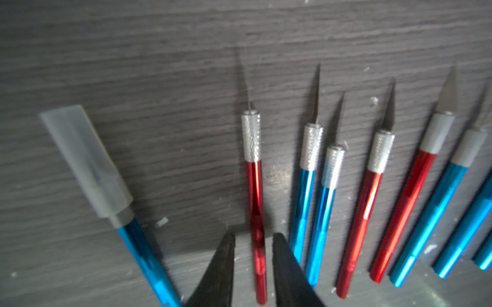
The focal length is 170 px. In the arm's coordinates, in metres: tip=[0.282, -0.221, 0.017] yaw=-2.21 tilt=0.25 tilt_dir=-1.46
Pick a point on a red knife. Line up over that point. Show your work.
Red knife: pixel (256, 212)
Going straight down, the gripper lands at: (250, 244)
Error right in the image ≈ 0.002 m
Error up in the image ≈ 0.022 m
Image right, in the arm's axes = (cos(yaw), sin(yaw)) = (cos(-2.21), sin(-2.21)) = (-0.597, -0.803)
Image up, in the arm's axes = (-sin(yaw), cos(yaw)) = (0.803, -0.597)
Move = error right · image right + error up · image up = 0.002 · (-0.597, -0.803) + 0.022 · (0.803, -0.597) = (0.016, -0.015) m
New position = tip + move = (0.282, -0.221) + (0.016, -0.015) = (0.298, -0.236) m
Length of the move = √(0.016² + (-0.015)²) = 0.022 m
Lined up already (within 0.02 m)? 0.022 ≥ 0.02, so no
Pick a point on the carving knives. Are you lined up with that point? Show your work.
Carving knives: pixel (369, 202)
Going straight down, the gripper lands at: (250, 244)
Error right in the image ≈ 0.066 m
Error up in the image ≈ 0.020 m
Image right, in the arm's axes = (cos(yaw), sin(yaw)) = (cos(-2.21), sin(-2.21)) = (-0.597, -0.803)
Image up, in the arm's axes = (-sin(yaw), cos(yaw)) = (0.803, -0.597)
Move = error right · image right + error up · image up = 0.066 · (-0.597, -0.803) + 0.020 · (0.803, -0.597) = (-0.023, -0.065) m
New position = tip + move = (0.282, -0.221) + (-0.023, -0.065) = (0.259, -0.286) m
Length of the move = √((-0.023)² + (-0.065)²) = 0.069 m
Lined up (within 0.02 m)? 0.069 ≥ 0.02, so no
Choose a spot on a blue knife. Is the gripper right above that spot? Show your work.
Blue knife: pixel (145, 255)
Going straight down, the gripper lands at: (250, 244)
Error right in the image ≈ -0.052 m
Error up in the image ≈ 0.006 m, after correcting for the viewing angle (in raw pixels, the point is below the landing spot)
Image right, in the arm's axes = (cos(yaw), sin(yaw)) = (cos(-2.21), sin(-2.21)) = (-0.597, -0.803)
Image up, in the arm's axes = (-sin(yaw), cos(yaw)) = (0.803, -0.597)
Move = error right · image right + error up · image up = -0.052 · (-0.597, -0.803) + 0.006 · (0.803, -0.597) = (0.036, 0.038) m
New position = tip + move = (0.282, -0.221) + (0.036, 0.038) = (0.318, -0.183) m
Length of the move = √(0.036² + 0.038²) = 0.052 m
Lined up (within 0.02 m)? 0.052 ≥ 0.02, so no
